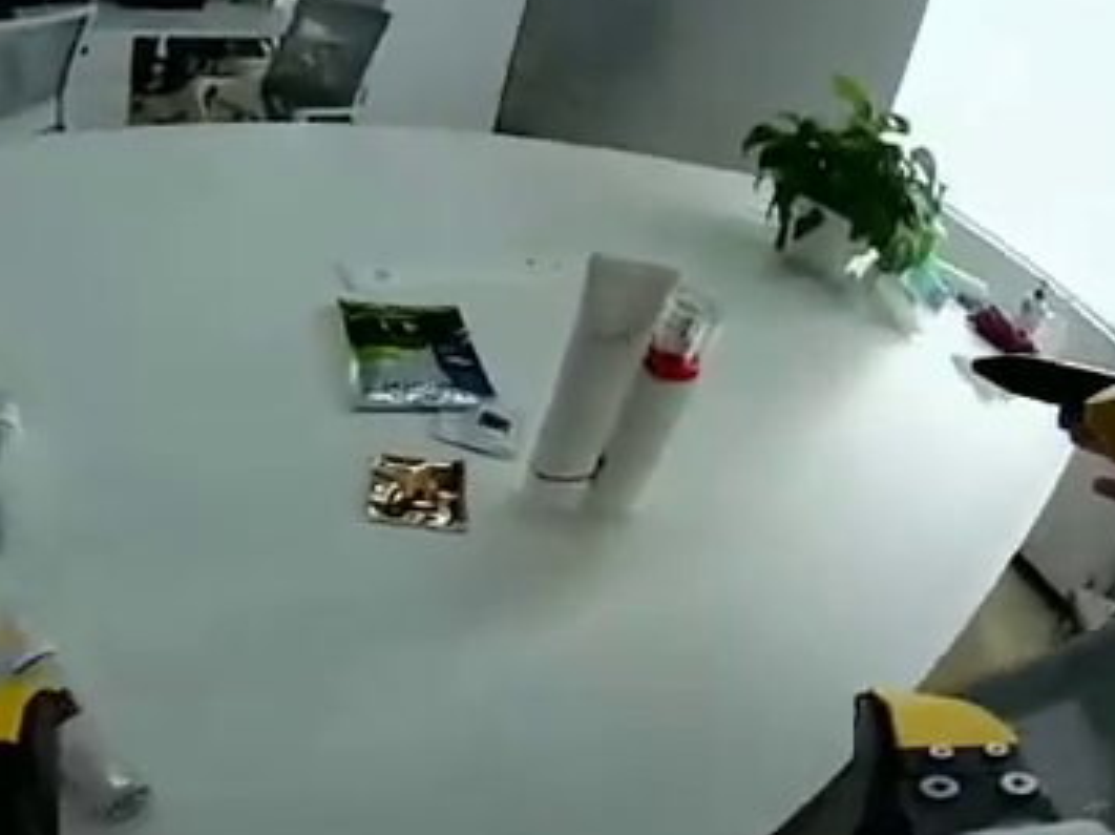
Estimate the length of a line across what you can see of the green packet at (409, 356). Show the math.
Actual span ~ 10.9 cm
Endpoints: (351, 356), (477, 356)
Span in the image = 477 - 351 = 126 px
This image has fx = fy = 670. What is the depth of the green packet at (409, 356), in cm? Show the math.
Depth = focal length * actual span / span in the image = 670 * 10.9 / 126 = 58.0 cm
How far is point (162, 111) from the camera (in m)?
3.029
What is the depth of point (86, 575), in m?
0.326
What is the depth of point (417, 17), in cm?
258.6
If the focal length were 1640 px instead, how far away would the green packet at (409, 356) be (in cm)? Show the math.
Depth = focal length * actual span / span in the image = 1640 * 10.9 / 126 = 141.9 cm
